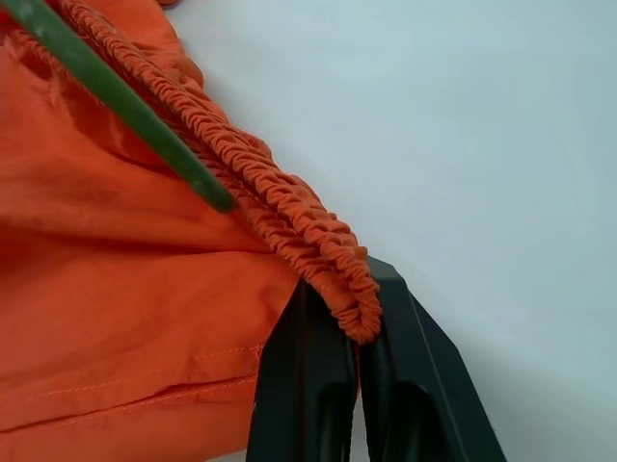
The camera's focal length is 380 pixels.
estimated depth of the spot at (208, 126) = 8 centimeters
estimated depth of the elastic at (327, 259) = 7 centimeters
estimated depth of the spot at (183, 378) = 9 centimeters
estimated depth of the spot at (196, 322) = 10 centimeters
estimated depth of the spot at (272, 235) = 7 centimeters
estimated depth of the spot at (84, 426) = 10 centimeters
